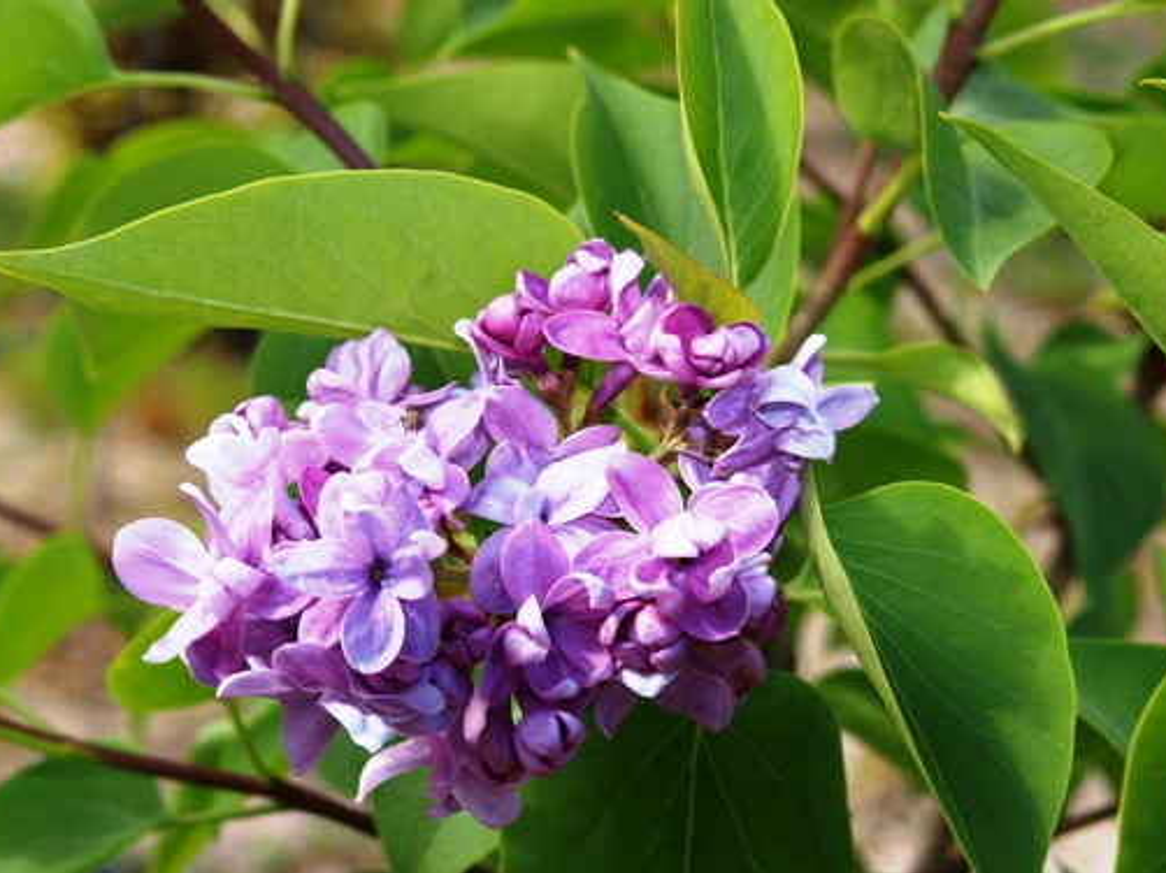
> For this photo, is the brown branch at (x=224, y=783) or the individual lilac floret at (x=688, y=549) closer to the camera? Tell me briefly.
The individual lilac floret, I think.
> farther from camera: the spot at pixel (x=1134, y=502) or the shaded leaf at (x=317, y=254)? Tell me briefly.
It's the spot at pixel (x=1134, y=502).
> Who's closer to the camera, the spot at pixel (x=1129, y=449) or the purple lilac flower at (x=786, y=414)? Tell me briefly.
The purple lilac flower at (x=786, y=414) is nearer.
